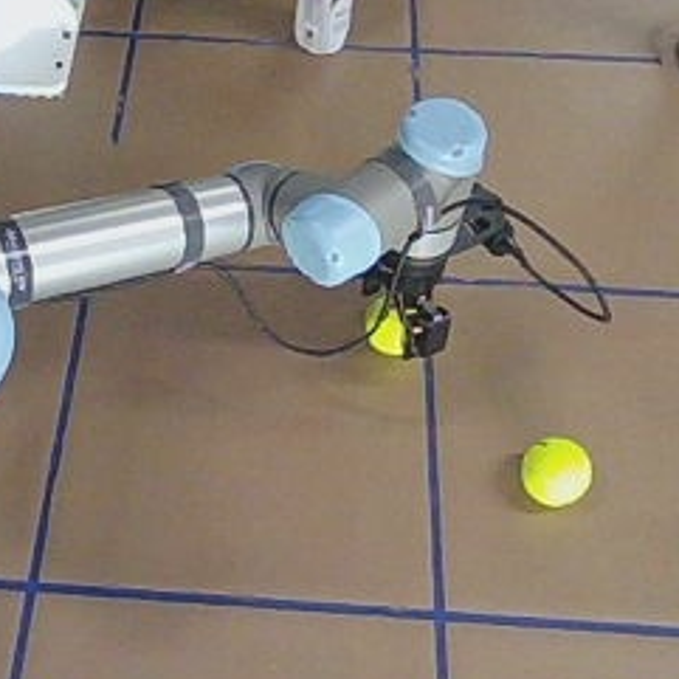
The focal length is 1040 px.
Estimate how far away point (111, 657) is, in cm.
98.2
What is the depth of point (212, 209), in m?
0.93
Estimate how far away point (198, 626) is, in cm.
99.8
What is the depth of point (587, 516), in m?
1.06
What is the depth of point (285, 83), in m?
1.43
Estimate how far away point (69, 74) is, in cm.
141.5
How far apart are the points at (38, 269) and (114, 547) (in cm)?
34.0
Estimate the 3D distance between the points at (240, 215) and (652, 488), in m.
0.53
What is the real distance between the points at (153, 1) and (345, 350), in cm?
64.6
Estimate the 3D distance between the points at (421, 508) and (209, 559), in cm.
22.3
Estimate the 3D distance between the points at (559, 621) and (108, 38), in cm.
96.1
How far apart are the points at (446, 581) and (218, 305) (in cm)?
40.1
